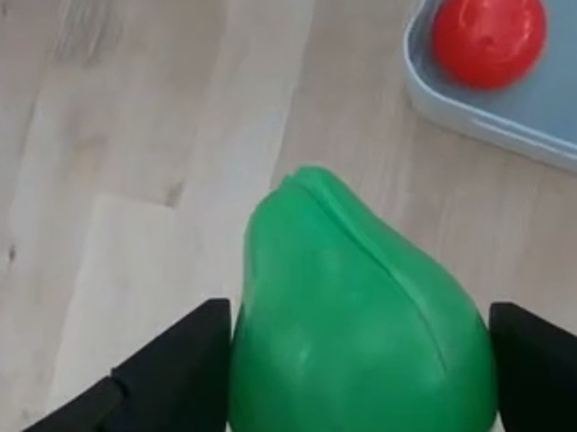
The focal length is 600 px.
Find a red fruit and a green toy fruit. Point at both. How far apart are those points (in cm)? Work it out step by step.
Red fruit: at (491, 17), depth ≈ 27.4 cm
Green toy fruit: at (361, 410), depth ≈ 8.8 cm
Gap across the image ≈ 14.5 cm
Depth gap = 27.4 - 8.8 = 18.6 cm
Distance = √(gap across the image² + depth gap²) = √(14.5² + 18.6²) = 23.6 cm
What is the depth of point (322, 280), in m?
0.097
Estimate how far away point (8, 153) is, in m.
0.332
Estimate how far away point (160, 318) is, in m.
0.326
